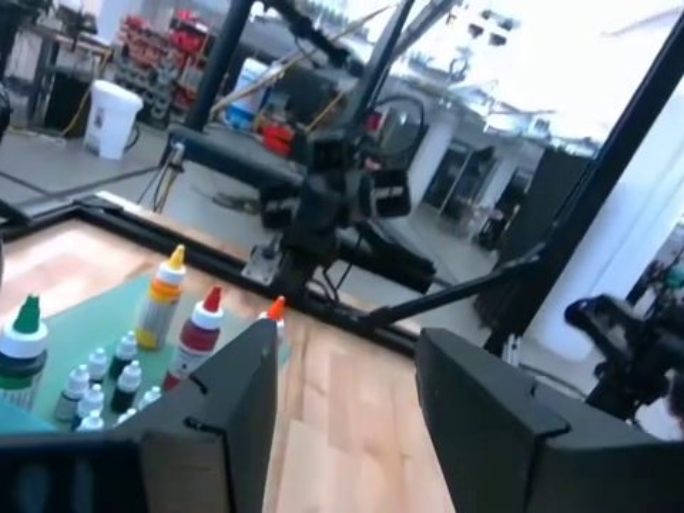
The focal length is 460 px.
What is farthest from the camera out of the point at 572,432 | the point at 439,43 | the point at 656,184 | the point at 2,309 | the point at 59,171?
the point at 439,43

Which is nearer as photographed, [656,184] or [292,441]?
[292,441]

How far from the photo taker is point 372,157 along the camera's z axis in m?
0.591

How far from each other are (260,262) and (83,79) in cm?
331.6

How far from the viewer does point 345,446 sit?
1.475ft

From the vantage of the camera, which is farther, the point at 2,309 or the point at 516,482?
the point at 2,309

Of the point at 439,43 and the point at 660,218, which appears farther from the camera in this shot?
the point at 439,43

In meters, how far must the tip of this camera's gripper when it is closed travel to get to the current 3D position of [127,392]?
0.329

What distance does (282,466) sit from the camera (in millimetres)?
390

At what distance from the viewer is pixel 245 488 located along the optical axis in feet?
0.245

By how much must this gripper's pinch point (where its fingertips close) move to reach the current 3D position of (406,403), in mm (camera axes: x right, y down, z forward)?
(76, 161, 462)

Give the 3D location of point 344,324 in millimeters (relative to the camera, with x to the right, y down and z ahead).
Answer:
(2, 101, 694)

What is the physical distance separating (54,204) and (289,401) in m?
0.436

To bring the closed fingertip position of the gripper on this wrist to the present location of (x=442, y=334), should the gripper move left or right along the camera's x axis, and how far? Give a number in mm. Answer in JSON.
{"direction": "right", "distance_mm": 19}

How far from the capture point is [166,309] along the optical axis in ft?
1.468

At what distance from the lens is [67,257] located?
20.84 inches

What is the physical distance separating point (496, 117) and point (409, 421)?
12.893ft

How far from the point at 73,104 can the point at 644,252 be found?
4091mm

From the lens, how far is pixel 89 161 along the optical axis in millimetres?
3026

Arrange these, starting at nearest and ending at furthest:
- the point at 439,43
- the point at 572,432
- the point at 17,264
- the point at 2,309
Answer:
the point at 572,432, the point at 2,309, the point at 17,264, the point at 439,43

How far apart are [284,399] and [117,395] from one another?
0.168 m

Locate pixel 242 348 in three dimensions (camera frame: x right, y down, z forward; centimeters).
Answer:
(-1.9, 1.7, 8.6)

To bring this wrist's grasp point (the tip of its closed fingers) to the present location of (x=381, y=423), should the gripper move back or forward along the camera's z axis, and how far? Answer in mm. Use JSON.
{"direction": "forward", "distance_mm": 400}

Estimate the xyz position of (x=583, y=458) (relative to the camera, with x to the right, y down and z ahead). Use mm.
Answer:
(29, 24, 56)

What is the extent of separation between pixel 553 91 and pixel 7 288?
4212mm

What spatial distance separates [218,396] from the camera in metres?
0.066

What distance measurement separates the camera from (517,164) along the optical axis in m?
4.032
